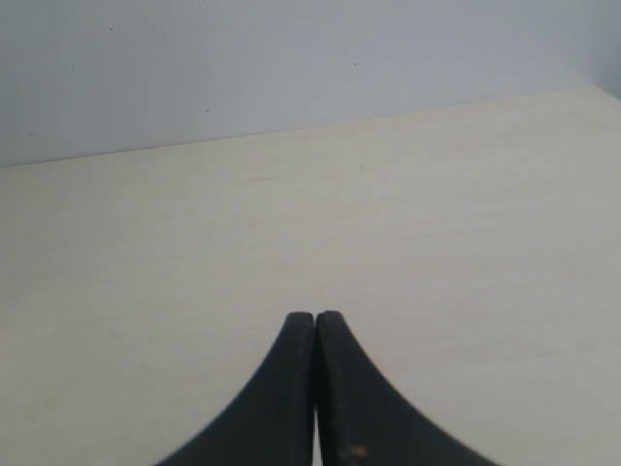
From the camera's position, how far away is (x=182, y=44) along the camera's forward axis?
616mm

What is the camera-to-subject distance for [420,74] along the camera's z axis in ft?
2.131

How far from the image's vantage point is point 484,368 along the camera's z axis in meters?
0.313

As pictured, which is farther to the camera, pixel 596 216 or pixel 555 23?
pixel 555 23

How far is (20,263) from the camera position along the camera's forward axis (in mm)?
478

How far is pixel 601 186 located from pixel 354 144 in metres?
0.276

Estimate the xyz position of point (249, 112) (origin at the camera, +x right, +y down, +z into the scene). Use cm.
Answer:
(-8.3, -14.3, 67.0)

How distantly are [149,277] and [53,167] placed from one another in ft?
1.112

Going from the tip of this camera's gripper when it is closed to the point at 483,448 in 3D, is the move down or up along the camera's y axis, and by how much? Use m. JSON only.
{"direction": "down", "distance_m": 0.097}

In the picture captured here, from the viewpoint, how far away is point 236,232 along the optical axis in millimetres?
479

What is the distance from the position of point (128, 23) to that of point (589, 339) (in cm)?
59.1

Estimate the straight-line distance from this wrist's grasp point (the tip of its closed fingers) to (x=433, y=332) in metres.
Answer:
0.244

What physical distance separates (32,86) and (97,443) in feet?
1.686

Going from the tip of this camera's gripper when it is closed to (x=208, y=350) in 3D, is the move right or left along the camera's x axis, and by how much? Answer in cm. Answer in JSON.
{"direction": "left", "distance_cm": 7.6}

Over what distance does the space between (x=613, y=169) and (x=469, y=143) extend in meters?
0.152

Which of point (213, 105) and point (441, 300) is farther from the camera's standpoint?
point (213, 105)

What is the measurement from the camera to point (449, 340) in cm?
33.5

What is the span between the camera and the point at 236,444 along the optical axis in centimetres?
6.5

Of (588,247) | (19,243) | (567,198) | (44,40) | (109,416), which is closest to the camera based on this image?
(109,416)

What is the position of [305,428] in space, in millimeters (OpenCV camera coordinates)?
(-1, 32, 71)

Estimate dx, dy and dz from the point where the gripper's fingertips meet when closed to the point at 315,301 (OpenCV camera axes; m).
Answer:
(0.004, 0.036, 0.264)

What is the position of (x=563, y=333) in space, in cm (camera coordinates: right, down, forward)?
(17.3, 8.1, 32.9)

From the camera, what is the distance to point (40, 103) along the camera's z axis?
25.63 inches

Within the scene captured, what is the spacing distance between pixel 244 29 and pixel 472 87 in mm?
317

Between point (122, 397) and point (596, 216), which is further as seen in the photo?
point (596, 216)

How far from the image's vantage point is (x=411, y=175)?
1.747ft

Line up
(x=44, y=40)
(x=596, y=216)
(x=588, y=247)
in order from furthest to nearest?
1. (x=44, y=40)
2. (x=596, y=216)
3. (x=588, y=247)
